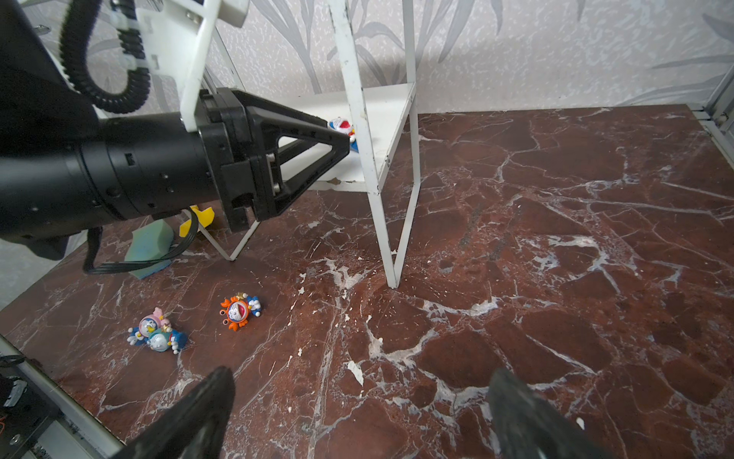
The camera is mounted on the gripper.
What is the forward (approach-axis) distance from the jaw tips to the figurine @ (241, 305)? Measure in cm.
About 21.1 centimeters

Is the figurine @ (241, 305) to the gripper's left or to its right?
Left

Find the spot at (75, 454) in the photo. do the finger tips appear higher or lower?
Higher

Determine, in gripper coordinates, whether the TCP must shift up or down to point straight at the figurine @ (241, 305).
Down

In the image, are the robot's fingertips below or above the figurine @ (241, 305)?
Below

